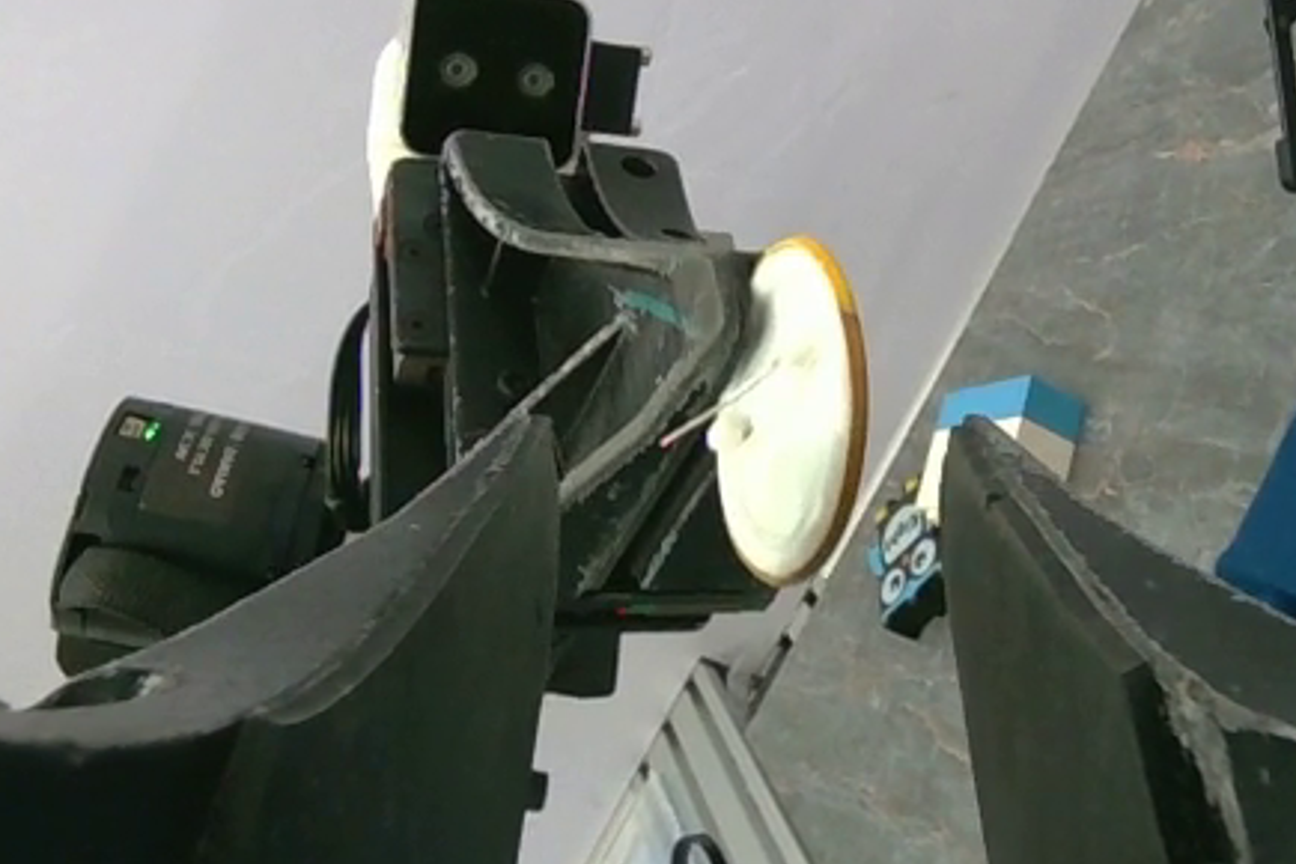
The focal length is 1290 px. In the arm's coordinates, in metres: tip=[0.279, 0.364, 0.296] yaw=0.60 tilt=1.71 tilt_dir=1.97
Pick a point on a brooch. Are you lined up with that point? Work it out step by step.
Brooch: at (793, 409)
Spot straight below the gripper: (798, 466)
Error right in the picture ≈ 0.001 m
Error up in the picture ≈ 0.008 m
Picture right, in the arm's axes = (cos(yaw), sin(yaw)) = (cos(0.60), sin(0.60)) = (0.825, 0.565)
Picture up, in the arm's axes = (-sin(yaw), cos(yaw)) = (-0.565, 0.825)
Move = error right * picture right + error up * picture up = 0.001 * (0.825, 0.565) + 0.008 * (-0.565, 0.825) = (-0.004, 0.007) m
Target = tip + move = (0.279, 0.364) + (-0.004, 0.007) = (0.275, 0.371) m
Length of the move = sqrt((-0.004)^2 + 0.007^2) = 0.008 m
Lined up (within 0.02 m)? 0.008 < 0.02, so yes
